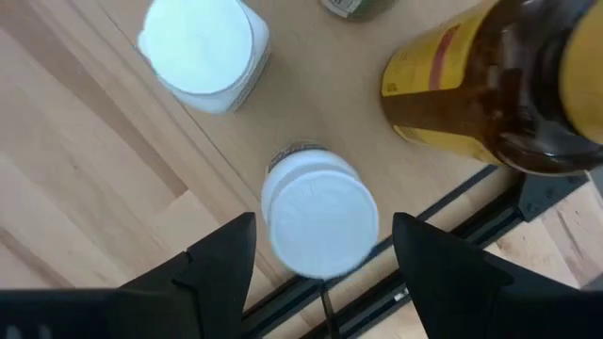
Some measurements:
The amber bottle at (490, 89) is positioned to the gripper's right.
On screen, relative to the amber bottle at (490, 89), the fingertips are lower.
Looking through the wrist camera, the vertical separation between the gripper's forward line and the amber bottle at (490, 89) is 0.05 meters up.
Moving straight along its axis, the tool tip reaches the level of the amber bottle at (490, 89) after 0.01 meters.
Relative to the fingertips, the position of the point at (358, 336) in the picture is lower.
